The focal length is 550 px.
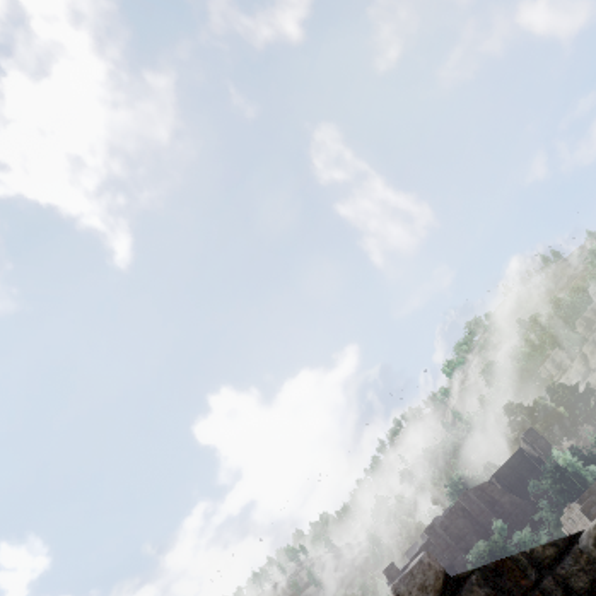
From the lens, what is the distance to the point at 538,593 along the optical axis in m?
5.74

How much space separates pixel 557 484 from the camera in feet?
143

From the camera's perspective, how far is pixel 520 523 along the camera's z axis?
50.1 meters

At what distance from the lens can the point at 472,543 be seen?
5026 centimetres

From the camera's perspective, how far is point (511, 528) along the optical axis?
50064 mm

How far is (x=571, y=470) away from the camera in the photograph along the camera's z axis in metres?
42.6

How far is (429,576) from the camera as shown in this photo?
5961mm

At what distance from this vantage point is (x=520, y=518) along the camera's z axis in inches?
1978

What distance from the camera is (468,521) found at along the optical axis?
51.1 metres
